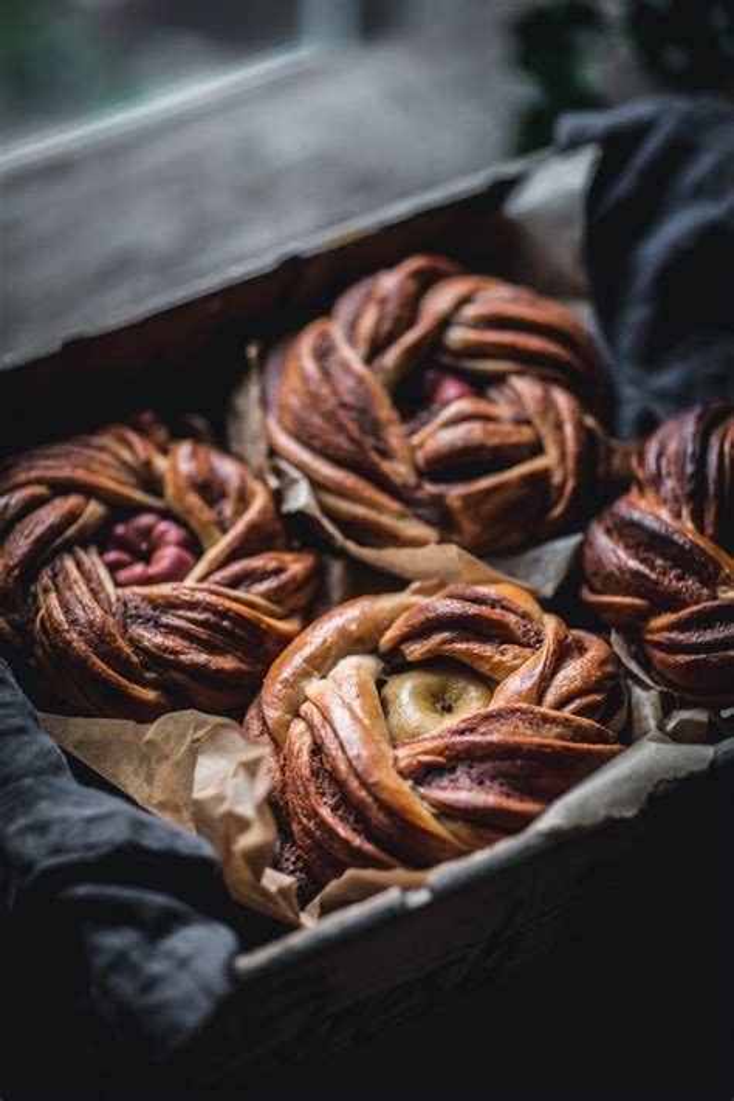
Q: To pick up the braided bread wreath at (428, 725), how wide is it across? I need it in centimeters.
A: 11.3
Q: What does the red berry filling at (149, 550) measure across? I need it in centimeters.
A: 3.2
